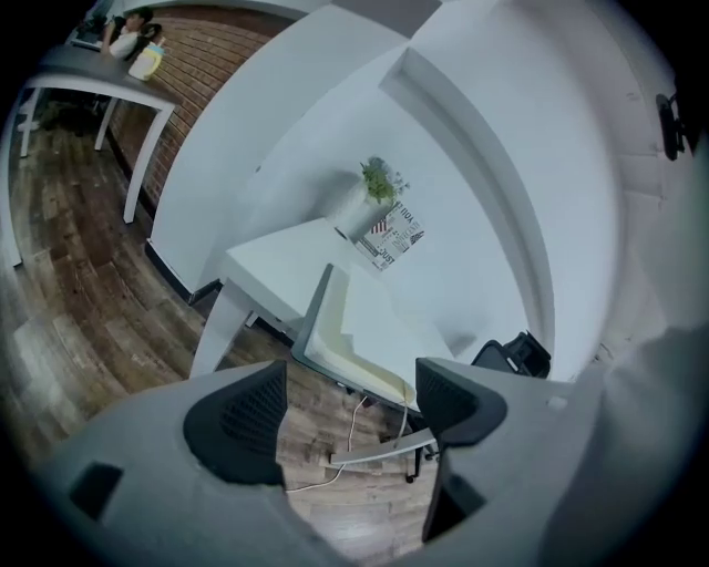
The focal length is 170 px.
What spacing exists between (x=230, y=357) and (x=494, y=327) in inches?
63.03

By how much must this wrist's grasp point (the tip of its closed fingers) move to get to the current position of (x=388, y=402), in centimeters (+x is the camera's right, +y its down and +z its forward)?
(3.0, 8.7, 5.6)

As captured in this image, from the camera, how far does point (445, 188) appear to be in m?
0.625

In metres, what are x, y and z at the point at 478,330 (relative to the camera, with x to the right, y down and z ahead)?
(0.817, 0.333, 0.943)

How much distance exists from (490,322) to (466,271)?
0.477 meters

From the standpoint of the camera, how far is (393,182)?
0.524 metres

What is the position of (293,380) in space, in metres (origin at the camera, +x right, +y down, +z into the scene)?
(-0.354, 0.572, 0.843)

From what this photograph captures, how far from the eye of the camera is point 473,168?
1.907ft

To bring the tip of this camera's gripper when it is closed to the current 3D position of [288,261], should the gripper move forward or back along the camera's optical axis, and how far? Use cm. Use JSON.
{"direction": "forward", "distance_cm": 10.4}

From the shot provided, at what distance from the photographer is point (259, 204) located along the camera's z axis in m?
0.629

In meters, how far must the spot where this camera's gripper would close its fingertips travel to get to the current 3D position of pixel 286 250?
0.188

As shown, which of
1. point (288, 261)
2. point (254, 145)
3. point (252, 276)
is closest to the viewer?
point (252, 276)

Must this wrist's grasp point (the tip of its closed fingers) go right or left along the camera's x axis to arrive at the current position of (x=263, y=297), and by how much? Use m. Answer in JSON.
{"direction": "left", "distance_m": 0.101}

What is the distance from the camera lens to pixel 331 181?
622mm

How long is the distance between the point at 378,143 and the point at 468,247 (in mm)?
630

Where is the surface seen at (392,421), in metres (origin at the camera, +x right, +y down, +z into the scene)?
(0.305, 1.144, 1.105)

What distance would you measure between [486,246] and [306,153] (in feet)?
3.127

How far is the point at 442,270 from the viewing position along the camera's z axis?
77.7cm

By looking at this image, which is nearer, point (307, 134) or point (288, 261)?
point (288, 261)

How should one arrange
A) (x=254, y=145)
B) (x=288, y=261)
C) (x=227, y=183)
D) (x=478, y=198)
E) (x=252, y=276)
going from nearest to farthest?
1. (x=252, y=276)
2. (x=288, y=261)
3. (x=254, y=145)
4. (x=227, y=183)
5. (x=478, y=198)

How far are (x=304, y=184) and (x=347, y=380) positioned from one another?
2.360 feet

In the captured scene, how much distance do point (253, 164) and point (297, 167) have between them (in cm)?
20.6

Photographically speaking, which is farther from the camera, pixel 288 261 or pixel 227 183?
pixel 227 183

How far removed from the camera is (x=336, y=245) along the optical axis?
0.462 metres

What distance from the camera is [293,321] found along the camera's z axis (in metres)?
0.165

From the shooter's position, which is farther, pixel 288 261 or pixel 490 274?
pixel 490 274

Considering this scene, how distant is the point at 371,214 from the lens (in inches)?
26.30
